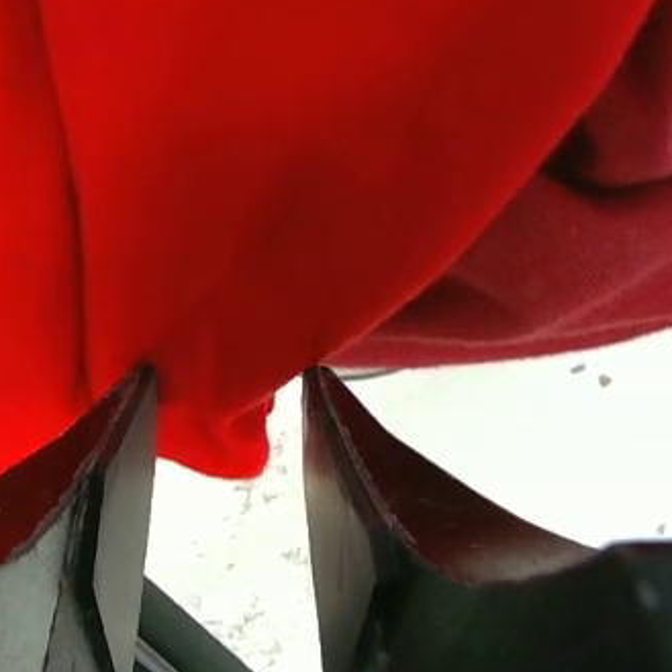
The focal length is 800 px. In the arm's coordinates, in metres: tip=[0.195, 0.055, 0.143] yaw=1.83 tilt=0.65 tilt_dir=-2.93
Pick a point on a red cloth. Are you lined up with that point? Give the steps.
Red cloth: pixel (21, 101)
Going straight down, the gripper lands at: (225, 389)
Error right in the image: about -0.031 m
Error up in the image: about 0.053 m
Image right, in the arm's axes = (cos(yaw), sin(yaw)) = (cos(1.83), sin(1.83)) = (-0.256, 0.967)
Image up, in the arm's axes = (-sin(yaw), cos(yaw)) = (-0.967, -0.256)
Move = error right * image right + error up * image up = -0.031 * (-0.256, 0.967) + 0.053 * (-0.967, -0.256) = (-0.043, -0.044) m
Goal = tip + move = (0.195, 0.055) + (-0.043, -0.044) = (0.152, 0.011) m
Distance to move = sqrt((-0.043)^2 + (-0.044)^2) = 0.062 m
Lined up (within 0.02 m)? 0.062 >= 0.02, so no
